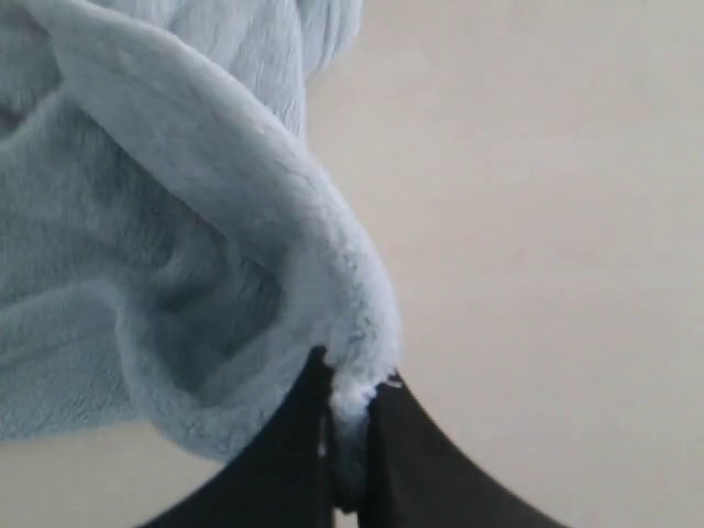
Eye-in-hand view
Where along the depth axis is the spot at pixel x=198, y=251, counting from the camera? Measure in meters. 0.223 m.
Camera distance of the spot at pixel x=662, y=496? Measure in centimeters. 25.9 cm.
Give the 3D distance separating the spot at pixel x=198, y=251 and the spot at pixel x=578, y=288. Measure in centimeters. 18.4 cm.
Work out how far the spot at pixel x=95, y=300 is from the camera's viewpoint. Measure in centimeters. 22.4 cm.
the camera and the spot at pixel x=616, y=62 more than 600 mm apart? Nope.
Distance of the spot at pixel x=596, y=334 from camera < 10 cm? Nope.
